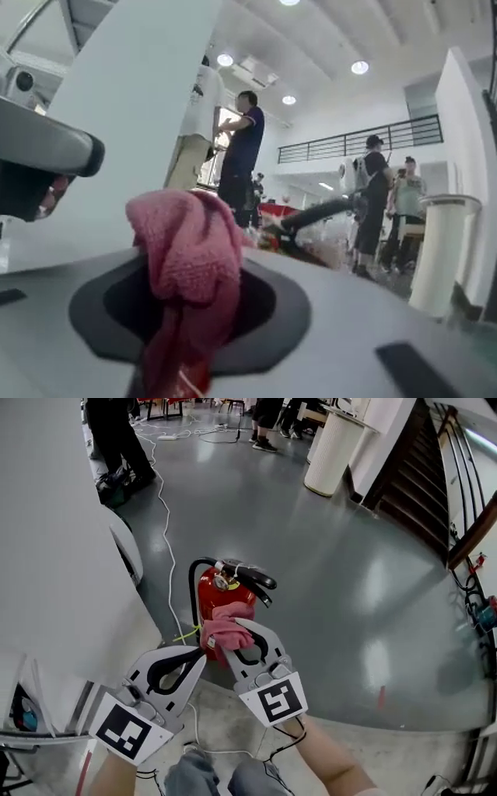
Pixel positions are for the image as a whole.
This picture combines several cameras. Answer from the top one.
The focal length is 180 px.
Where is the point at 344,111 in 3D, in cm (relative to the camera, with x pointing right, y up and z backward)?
(344.0, 279.2, -558.2)

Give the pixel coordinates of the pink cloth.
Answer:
(186, 272)

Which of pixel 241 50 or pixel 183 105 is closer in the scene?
pixel 183 105

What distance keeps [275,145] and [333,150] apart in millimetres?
2354

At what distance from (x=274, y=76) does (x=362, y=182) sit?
5.106 m

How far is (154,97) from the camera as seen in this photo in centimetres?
31.4

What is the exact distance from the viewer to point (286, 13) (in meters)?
3.278

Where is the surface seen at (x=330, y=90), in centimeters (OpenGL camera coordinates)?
(328.5, 385.5, -591.2)

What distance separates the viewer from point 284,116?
7351 millimetres

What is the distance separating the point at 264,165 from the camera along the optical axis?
7046 mm

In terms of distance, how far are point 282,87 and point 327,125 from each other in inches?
88.02

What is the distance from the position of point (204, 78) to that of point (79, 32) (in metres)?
0.950

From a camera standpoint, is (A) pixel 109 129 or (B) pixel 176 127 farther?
(B) pixel 176 127

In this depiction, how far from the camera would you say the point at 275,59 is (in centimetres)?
492.1

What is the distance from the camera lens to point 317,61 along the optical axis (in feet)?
15.840

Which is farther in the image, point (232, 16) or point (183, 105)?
point (232, 16)

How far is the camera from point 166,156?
0.358 m

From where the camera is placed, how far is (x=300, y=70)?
528.6cm
